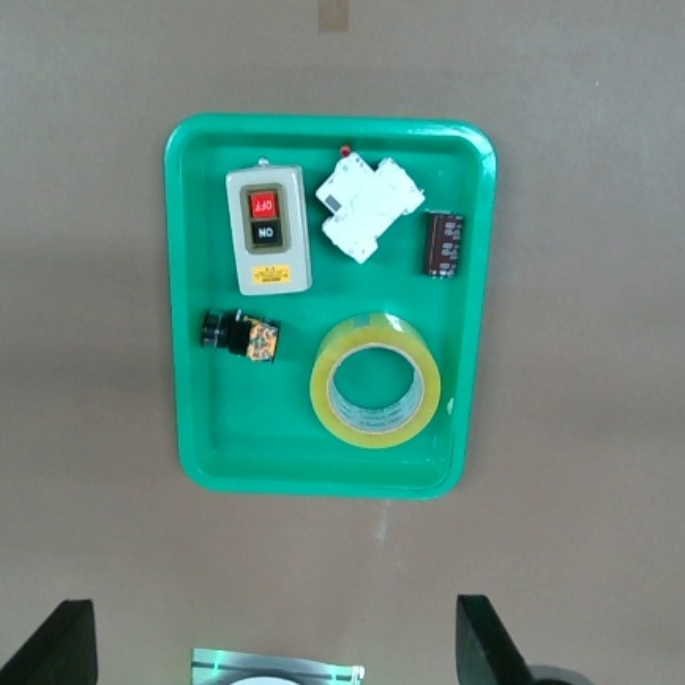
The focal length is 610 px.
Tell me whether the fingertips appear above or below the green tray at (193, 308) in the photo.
Below

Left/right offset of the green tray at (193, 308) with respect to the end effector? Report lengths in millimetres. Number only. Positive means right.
-98

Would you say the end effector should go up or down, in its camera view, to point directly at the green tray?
up

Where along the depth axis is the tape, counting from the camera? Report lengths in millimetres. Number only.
568

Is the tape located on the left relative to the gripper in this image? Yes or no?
No

